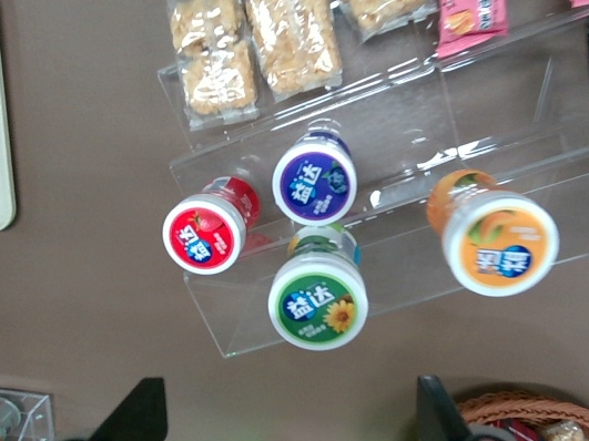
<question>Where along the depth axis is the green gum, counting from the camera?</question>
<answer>232 mm</answer>
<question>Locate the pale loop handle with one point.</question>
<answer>I don't see a pale loop handle.</answer>
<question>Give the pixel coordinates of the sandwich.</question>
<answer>I can't find the sandwich in this picture.</answer>
